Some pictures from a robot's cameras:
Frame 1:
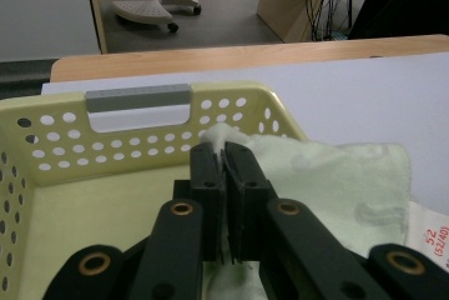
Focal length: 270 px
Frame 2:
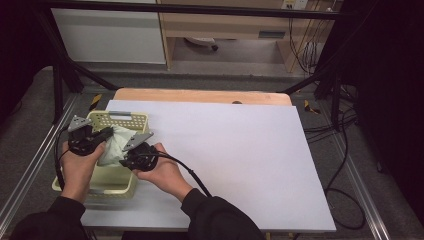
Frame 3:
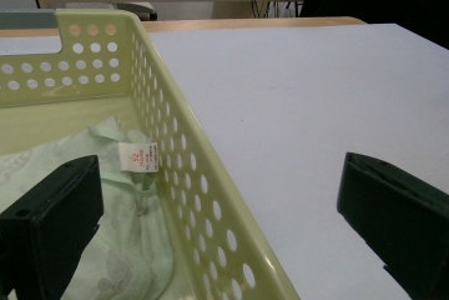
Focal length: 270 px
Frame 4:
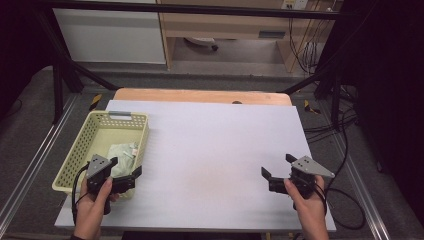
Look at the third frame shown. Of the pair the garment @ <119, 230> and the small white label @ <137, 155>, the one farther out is the small white label.
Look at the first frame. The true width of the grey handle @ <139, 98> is 0.015 m.
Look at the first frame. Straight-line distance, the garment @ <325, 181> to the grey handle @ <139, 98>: 0.146 m.
